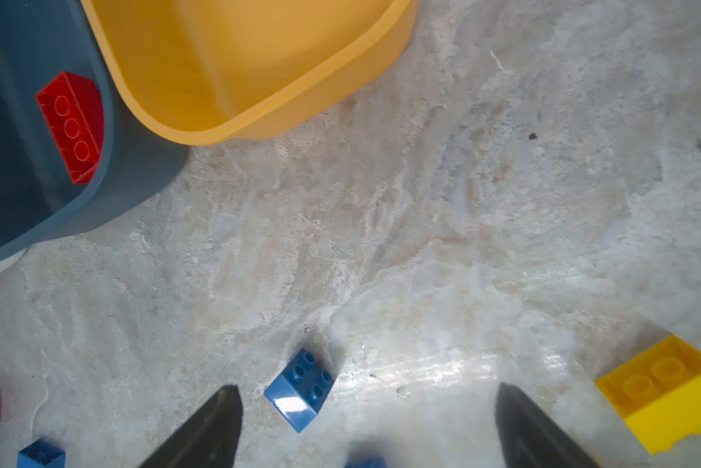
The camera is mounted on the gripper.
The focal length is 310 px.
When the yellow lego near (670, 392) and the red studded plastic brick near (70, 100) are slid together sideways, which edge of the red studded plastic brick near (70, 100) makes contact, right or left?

Right.

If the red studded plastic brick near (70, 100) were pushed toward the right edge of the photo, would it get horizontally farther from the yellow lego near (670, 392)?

No.

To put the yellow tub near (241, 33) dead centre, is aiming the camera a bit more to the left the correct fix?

Yes.

